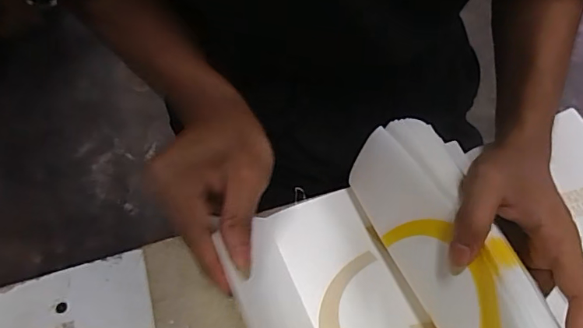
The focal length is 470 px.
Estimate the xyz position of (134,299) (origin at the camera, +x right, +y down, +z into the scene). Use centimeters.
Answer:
(-11.4, 10.3, 36.2)

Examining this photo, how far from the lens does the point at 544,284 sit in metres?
0.277

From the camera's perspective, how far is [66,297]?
1.215 ft

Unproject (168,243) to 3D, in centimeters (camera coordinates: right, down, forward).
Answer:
(-9.3, 6.4, 38.2)

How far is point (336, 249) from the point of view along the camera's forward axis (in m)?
0.346

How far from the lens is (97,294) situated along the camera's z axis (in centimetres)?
36.9

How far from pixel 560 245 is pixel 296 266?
0.177 m

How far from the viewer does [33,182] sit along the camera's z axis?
4.237ft

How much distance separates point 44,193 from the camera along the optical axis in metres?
1.281

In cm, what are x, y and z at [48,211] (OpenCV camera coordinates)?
(-58.7, 12.6, 125.8)

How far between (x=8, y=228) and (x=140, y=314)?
1.058m

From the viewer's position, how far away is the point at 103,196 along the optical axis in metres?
1.231

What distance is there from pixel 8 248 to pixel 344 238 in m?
1.140

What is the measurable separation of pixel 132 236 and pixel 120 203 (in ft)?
0.306

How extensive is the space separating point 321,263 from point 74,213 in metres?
1.052

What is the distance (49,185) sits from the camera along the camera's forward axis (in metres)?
1.291

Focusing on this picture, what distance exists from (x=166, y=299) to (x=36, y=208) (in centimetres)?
105.4

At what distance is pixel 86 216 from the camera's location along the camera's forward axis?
1218 millimetres
